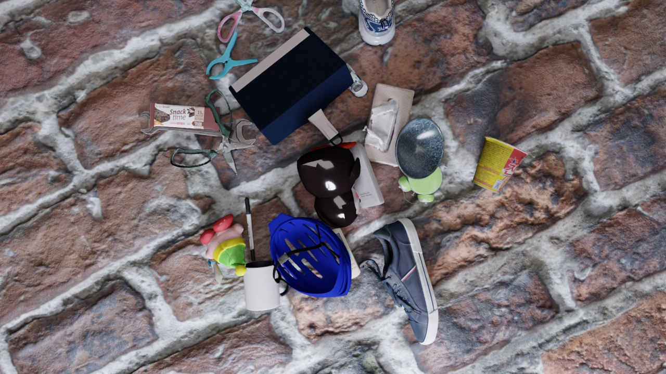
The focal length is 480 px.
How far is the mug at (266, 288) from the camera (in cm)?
110.3
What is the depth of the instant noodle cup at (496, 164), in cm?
110.4
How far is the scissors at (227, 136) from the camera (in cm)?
109.3
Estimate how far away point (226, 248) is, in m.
1.030
